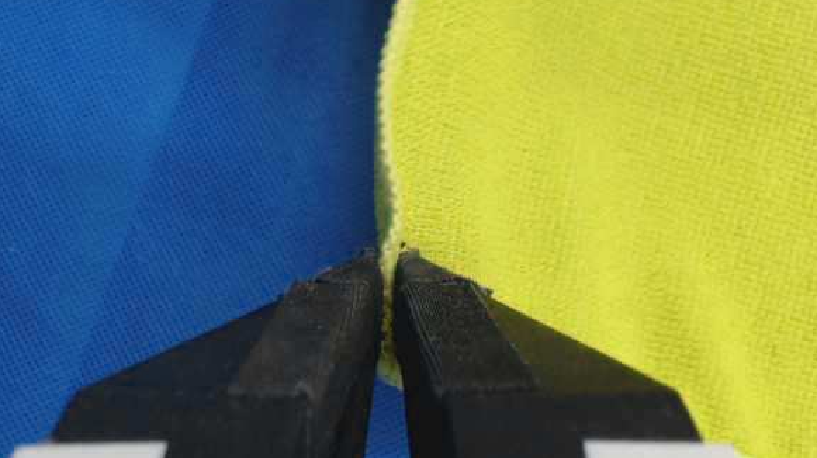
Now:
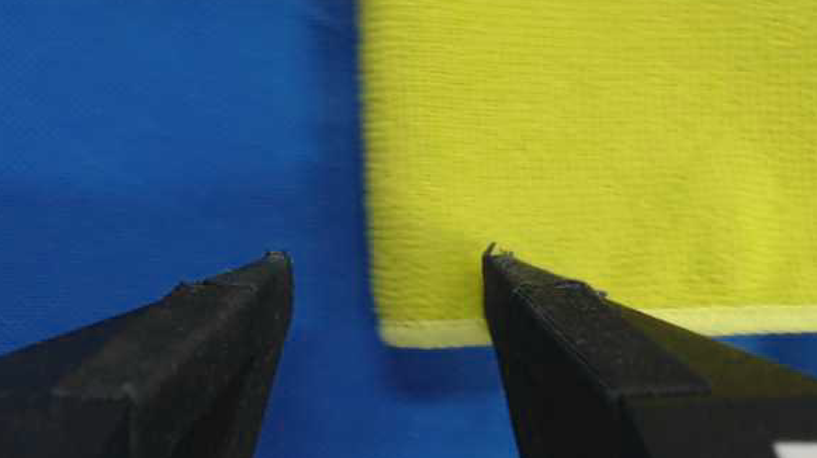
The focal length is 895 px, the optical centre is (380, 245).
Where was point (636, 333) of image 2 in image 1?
on the gripper
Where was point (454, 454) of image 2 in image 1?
out of view
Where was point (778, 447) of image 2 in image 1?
on the gripper
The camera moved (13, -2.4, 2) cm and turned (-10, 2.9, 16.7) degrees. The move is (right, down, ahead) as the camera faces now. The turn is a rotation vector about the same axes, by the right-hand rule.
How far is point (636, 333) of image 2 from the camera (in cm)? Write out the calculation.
Match in image 1: it moves with the camera, so can't triangulate
Depth by eye ~ 10.4 cm
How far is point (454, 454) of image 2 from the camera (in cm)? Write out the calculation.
Match in image 1: out of view, so can't triangulate
Depth by eye ~ 15.7 cm
